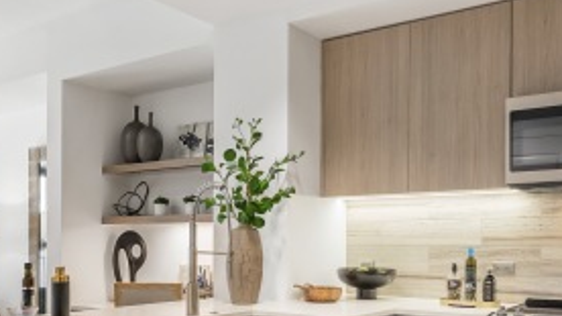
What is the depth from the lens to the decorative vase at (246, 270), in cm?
320.1
